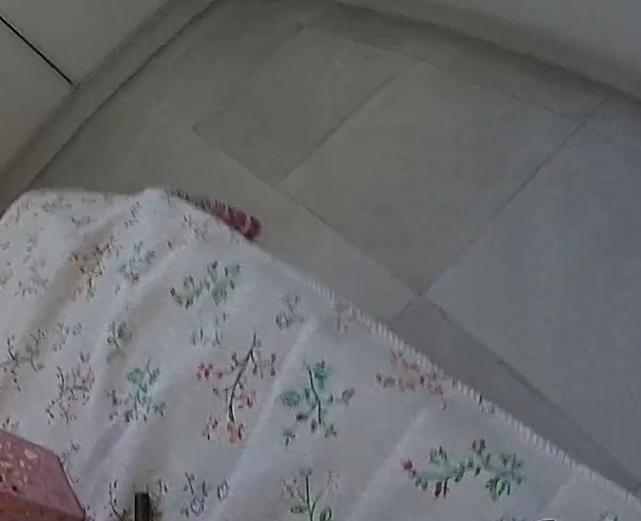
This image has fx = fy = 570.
Prompt: Please tell me the depth of the point at 320,207 as seen from the camera.
Response: About 0.741 m

Prompt: Based on this photo, what's the distance between the point at 535,296 and the point at 484,105?
Response: About 0.296 m

Prompt: Would the point at 77,110 be farther from the viewpoint than the point at 535,296?
Response: Yep

Prompt: Is the point at 137,320 set back farther from the camera than the point at 421,252?
Response: Nope

Prompt: how far between the point at 421,252 and the point at 137,320
Response: About 0.358 m

Prompt: Would you say the point at 88,94 is behind the point at 484,105, depth-wise, from the camera's view?
Response: Yep

Prompt: What is the direct line distance between the point at 77,110 and the point at 320,207?
Response: About 0.805 m

